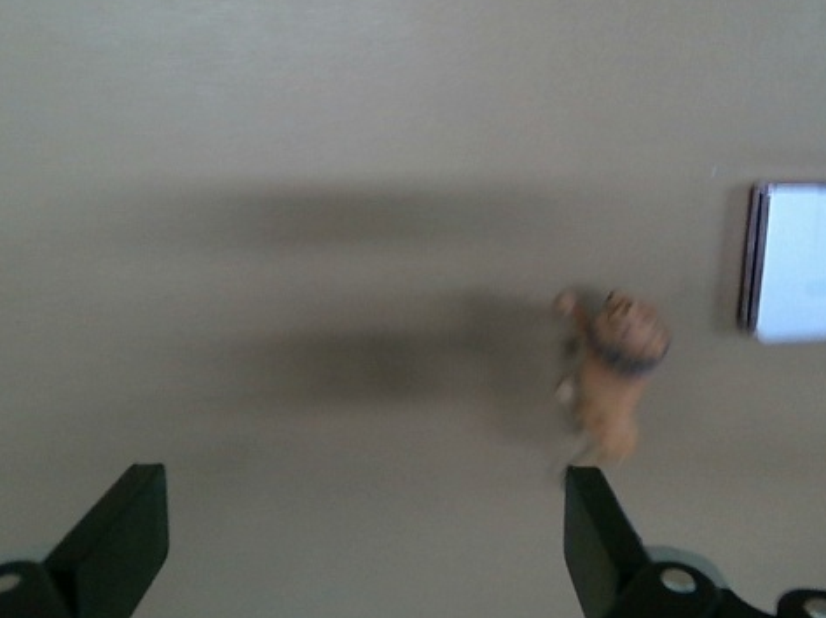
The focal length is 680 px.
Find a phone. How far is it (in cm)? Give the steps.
Location: (819, 257)
Opposite edges: (802, 343), (819, 182)
Size in pixels = sqrt((819 - 802)^2 + (343 - 182)^2) = 162 px
True size: about 9.6 cm
Distance from the camera = focal length * true size / size in pixels = 680 * 9.6 / 162 = 40.3 cm
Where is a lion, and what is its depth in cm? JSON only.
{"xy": [610, 388], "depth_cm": 33.3}
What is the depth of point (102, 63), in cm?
31.2
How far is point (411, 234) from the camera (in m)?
0.349
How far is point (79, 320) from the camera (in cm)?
33.1
